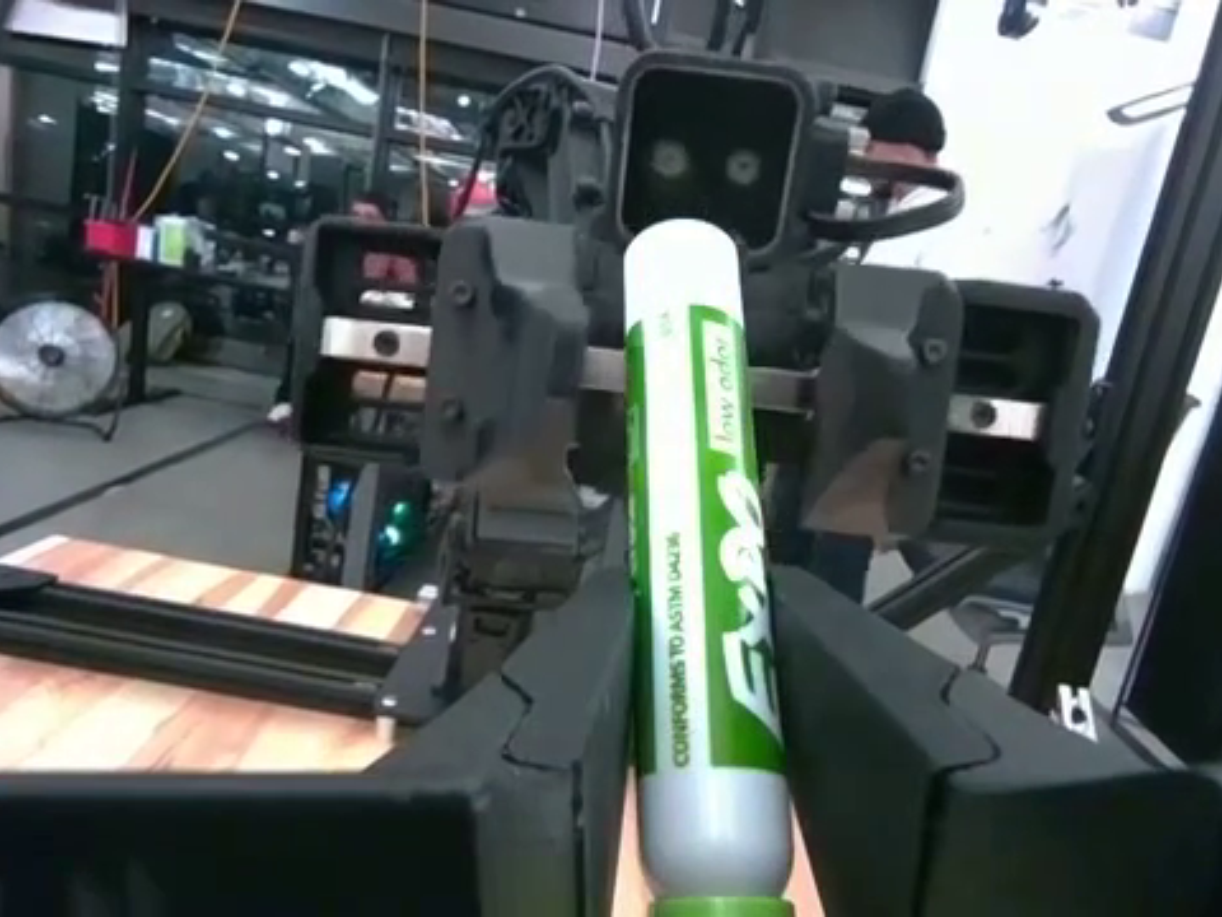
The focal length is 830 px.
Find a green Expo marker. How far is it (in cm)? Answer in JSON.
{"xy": [716, 826], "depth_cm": 8.2}
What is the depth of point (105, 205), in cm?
391.5
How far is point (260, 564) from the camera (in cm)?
273.7
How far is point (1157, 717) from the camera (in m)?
2.508
